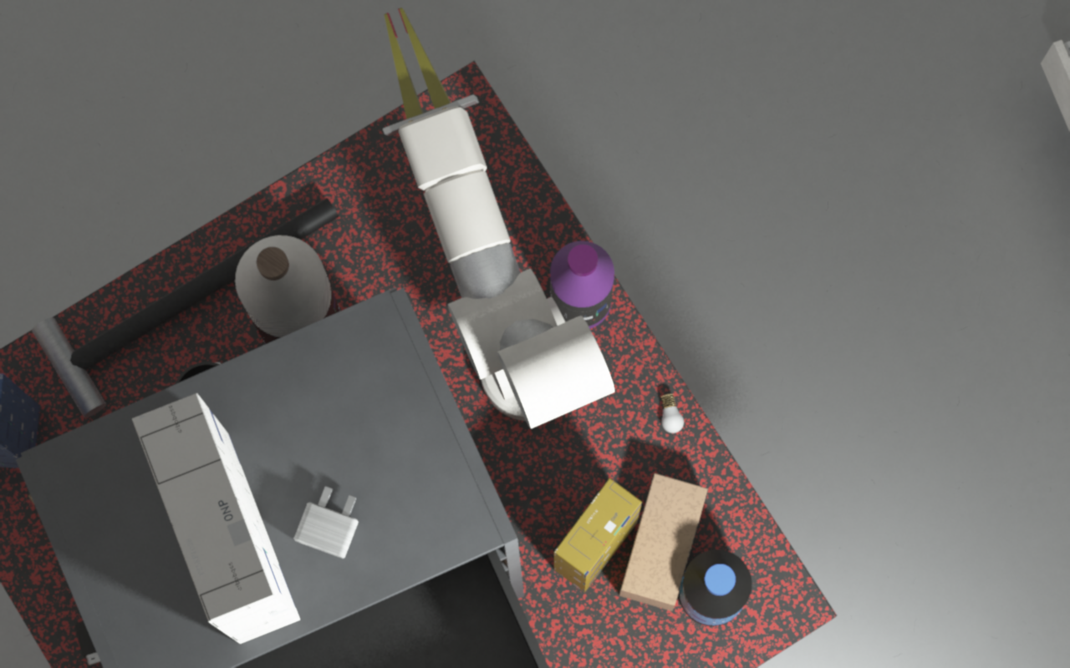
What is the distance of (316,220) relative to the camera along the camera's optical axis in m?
2.91

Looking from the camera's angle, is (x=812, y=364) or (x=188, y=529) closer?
(x=188, y=529)

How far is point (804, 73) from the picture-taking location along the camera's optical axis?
3.75 m

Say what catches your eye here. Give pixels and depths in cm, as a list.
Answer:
- charger (327, 526): 232.6 cm

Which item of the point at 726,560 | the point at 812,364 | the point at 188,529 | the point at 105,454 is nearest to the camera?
the point at 188,529

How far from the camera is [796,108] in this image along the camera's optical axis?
3744 millimetres

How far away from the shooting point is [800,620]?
112.00 inches

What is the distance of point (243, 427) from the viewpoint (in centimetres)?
235.8

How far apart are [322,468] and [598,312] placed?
0.56 metres

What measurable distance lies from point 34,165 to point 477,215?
4.446 feet

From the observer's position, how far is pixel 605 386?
8.207 feet

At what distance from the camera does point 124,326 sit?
2884 mm

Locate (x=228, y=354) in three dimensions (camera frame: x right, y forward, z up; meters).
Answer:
(-0.327, 2.903, -0.022)

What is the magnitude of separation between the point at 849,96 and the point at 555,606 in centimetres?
116.2

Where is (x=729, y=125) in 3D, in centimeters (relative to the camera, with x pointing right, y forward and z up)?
(26.7, 374.0, 28.6)

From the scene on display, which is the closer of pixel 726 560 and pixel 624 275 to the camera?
pixel 726 560

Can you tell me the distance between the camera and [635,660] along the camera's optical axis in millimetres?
2838

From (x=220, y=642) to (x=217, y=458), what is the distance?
0.827 ft
